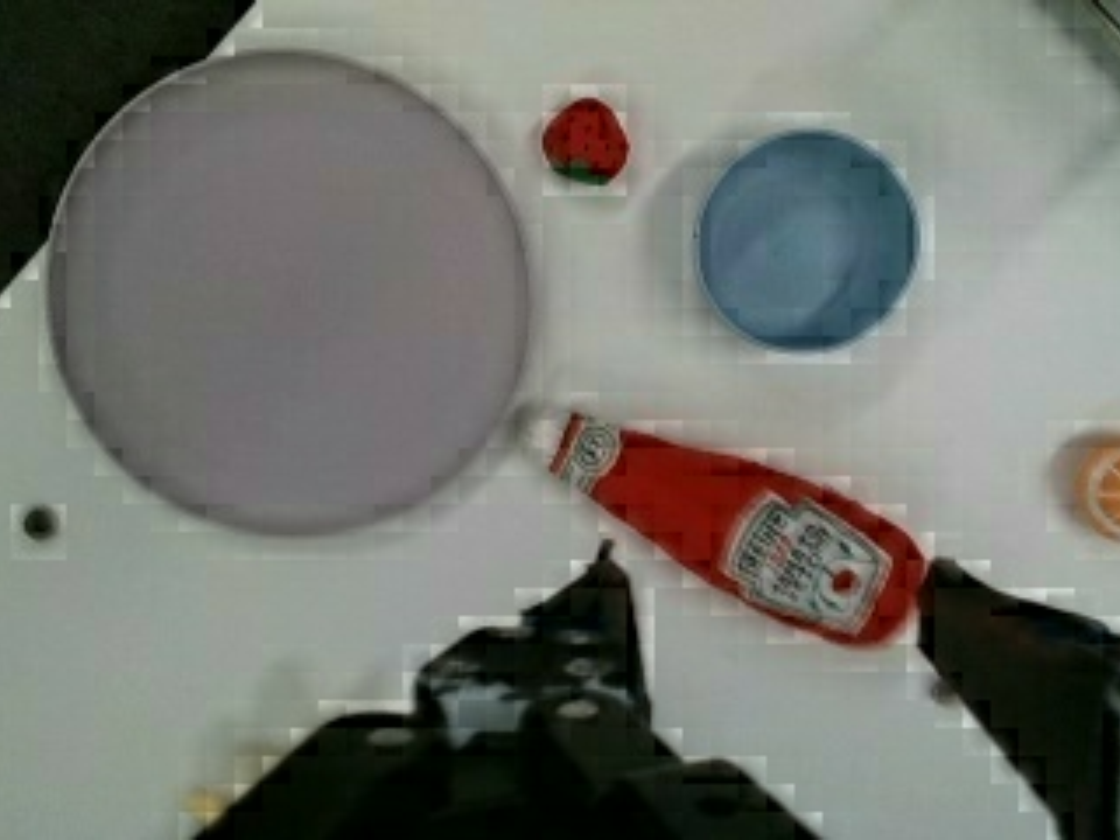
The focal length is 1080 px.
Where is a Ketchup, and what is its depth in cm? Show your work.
Pixel: (785, 544)
Edges: (694, 569), (747, 463)
Size in pixels = √((747 - 694)² + (569 - 463)²) = 119 px
True size ≈ 5.8 cm
Depth = focal length · true size / size in pixels = 1080 · 5.8 / 119 = 52.6 cm
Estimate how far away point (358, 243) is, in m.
0.536
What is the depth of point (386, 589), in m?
0.551
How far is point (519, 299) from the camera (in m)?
0.539
